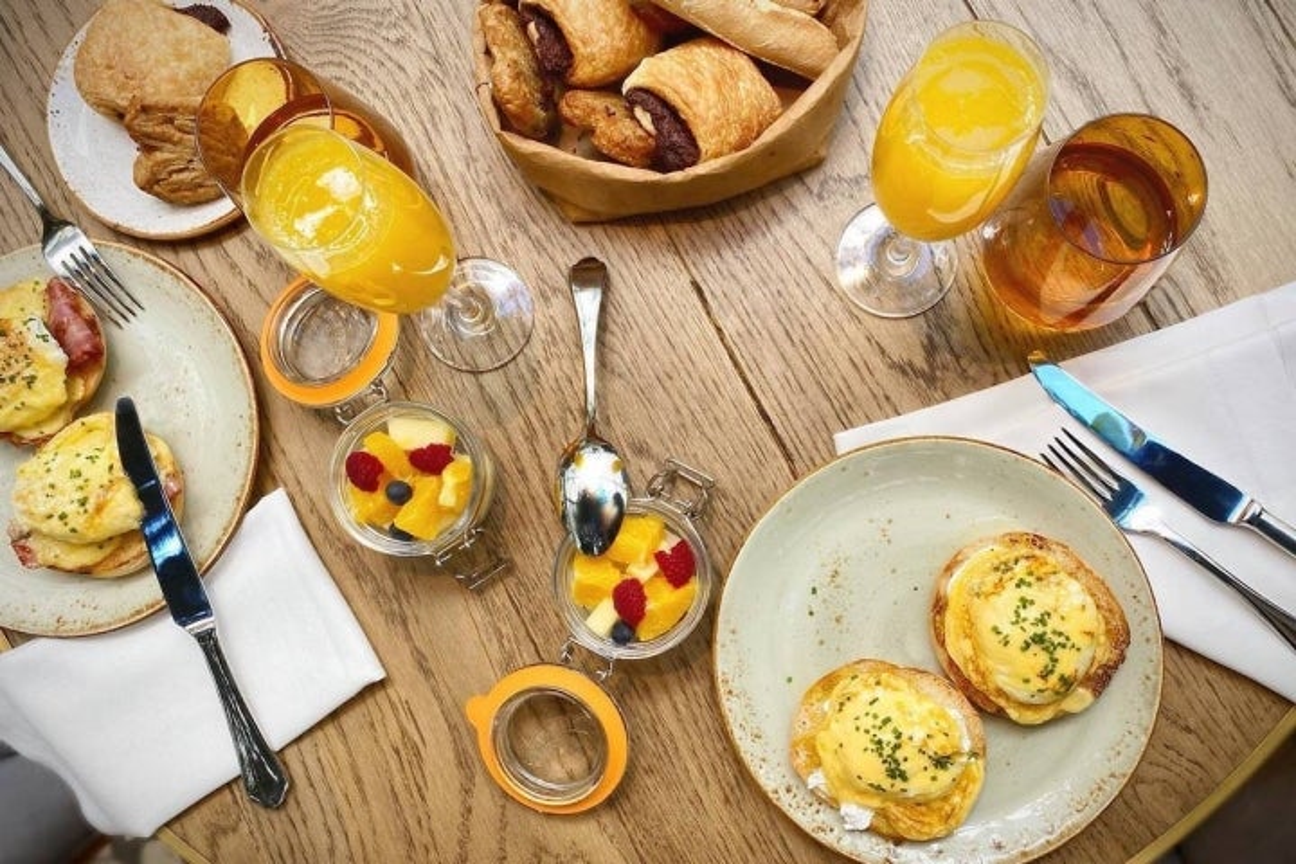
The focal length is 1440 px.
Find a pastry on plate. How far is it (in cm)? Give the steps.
Pixel: (1026, 627)
Endpoints: (945, 566), (1106, 686)
Span in pixels = √((1106 − 945)² + (686 − 566)²) = 201 px
Actual span ≈ 9.8 cm
Distance = focal length × actual span ÷ span in pixels = 1440 × 9.8 ÷ 201 = 70.2 cm
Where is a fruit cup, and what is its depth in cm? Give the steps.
Pixel: (569, 704)
Endpoints: (519, 801), (695, 470)
Span in pixels = √((695 − 519)² + (801 − 470)²) = 375 px
Actual span ≈ 19.4 cm
Distance = focal length × actual span ÷ span in pixels = 1440 × 19.4 ÷ 375 = 74.5 cm
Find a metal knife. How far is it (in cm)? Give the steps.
Pixel: (193, 607)
Endpoints: (117, 402), (272, 805)
Span in pixels = √((272 − 117)² + (805 − 402)²) = 432 px
Actual span ≈ 22.6 cm
Distance = focal length × actual span ÷ span in pixels = 1440 × 22.6 ÷ 432 = 75.3 cm
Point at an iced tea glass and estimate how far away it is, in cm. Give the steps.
Pixel: (1095, 222)
Endpoints: (1005, 305), (1187, 137)
Span in pixels = √((1187 − 1005)² + (305 − 137)²) = 248 px
Actual span ≈ 11.9 cm
Distance = focal length × actual span ÷ span in pixels = 1440 × 11.9 ÷ 248 = 69.1 cm
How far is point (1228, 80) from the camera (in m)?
0.761
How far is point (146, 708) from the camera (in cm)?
77.0
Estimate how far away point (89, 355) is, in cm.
77.4
